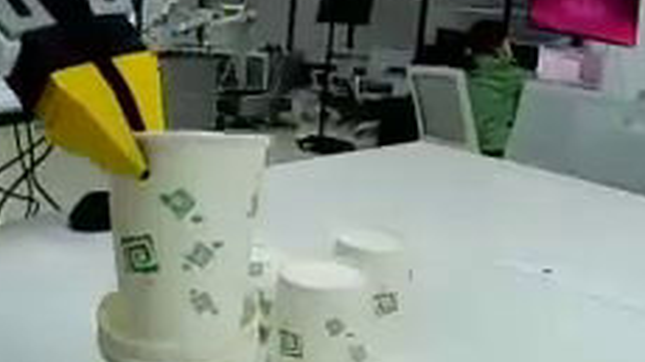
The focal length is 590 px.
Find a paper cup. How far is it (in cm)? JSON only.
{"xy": [180, 223], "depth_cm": 21.3}
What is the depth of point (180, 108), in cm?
482.1
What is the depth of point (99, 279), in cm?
50.4
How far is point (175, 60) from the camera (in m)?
4.672
